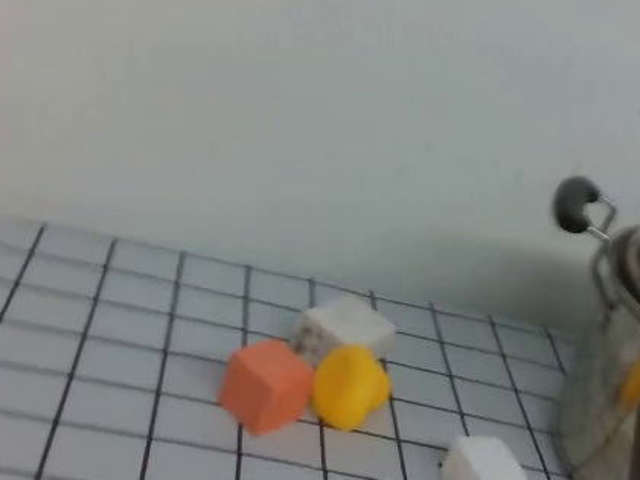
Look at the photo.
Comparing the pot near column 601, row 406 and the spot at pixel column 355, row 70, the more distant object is the spot at pixel column 355, row 70.
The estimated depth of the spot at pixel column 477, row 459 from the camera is 53.6 centimetres.
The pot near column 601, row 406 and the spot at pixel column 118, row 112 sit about 38.2 centimetres from each other.
